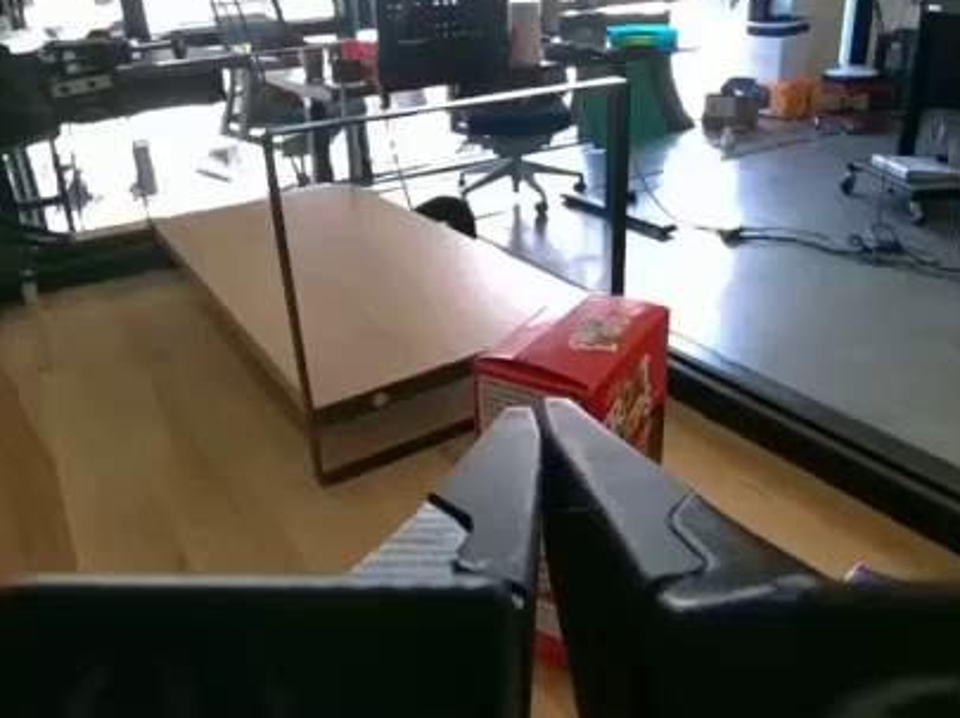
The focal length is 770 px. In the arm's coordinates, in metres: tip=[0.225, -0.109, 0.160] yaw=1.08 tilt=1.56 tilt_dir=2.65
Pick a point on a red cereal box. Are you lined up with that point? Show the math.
Red cereal box: at (584, 354)
Going straight down, the gripper lands: below the image
Gap right in the image ~ 0.025 m
Gap up in the image ~ 0.134 m
Image right, in the arm's axes = (cos(yaw), sin(yaw)) = (cos(1.08), sin(1.08)) = (0.471, 0.882)
Image up, in the arm's axes = (-sin(yaw), cos(yaw)) = (-0.882, 0.471)
Move = gap right * image right + gap up * image up = 0.025 * (0.471, 0.882) + 0.134 * (-0.882, 0.471) = (-0.106, 0.085) m
Target = tip + move = (0.225, -0.109) + (-0.106, 0.085) = (0.119, -0.024) m
Length of the move = sqrt((-0.106)**2 + 0.085**2) = 0.136 m
Lined up (within 0.02 m)? 0.136 >= 0.02, so no
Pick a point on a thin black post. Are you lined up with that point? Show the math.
Thin black post: at (615, 245)
Going straight down, the gripper lands: below the image
Gap right in the image ~ 0.072 m
Gap up in the image ~ 0.345 m
Image right, in the arm's axes = (cos(yaw), sin(yaw)) = (cos(1.08), sin(1.08)) = (0.471, 0.882)
Image up, in the arm's axes = (-sin(yaw), cos(yaw)) = (-0.882, 0.471)
Move = gap right * image right + gap up * image up = 0.072 * (0.471, 0.882) + 0.345 * (-0.882, 0.471) = (-0.270, 0.226) m
Target = tip + move = (0.225, -0.109) + (-0.270, 0.226) = (-0.045, 0.117) m
Length of the move = sqrt((-0.270)**2 + 0.226**2) = 0.352 m
Lined up (within 0.02 m)? 0.352 >= 0.02, so no
